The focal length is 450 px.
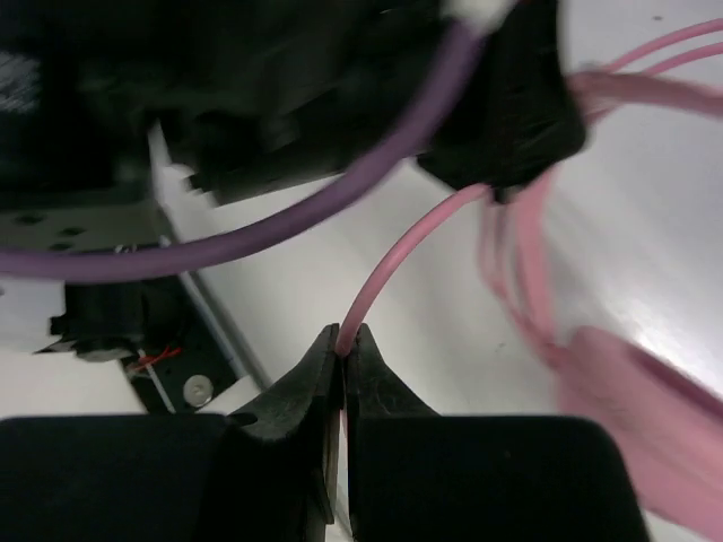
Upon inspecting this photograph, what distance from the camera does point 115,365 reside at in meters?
0.466

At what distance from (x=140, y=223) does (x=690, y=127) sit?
43.8 cm

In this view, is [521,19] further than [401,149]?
Yes

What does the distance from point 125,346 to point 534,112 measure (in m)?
0.333

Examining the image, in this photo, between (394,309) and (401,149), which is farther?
(394,309)

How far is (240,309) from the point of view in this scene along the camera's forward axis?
44.1 cm

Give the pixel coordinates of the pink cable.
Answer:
(389, 265)

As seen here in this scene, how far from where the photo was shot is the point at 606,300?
1.209 feet

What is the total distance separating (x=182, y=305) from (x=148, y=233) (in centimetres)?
32.8

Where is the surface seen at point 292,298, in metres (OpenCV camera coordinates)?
(-0.069, 0.023, 0.431)

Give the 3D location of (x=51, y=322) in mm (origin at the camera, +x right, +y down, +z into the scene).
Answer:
(-208, 32, 294)

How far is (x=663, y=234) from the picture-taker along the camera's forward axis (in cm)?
36.7

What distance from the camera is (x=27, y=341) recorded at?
0.969 ft

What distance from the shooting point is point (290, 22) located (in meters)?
0.094

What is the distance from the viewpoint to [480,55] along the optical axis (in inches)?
6.42

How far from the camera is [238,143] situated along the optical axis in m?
0.138

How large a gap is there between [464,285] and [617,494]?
374mm

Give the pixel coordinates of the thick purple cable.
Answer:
[282,215]
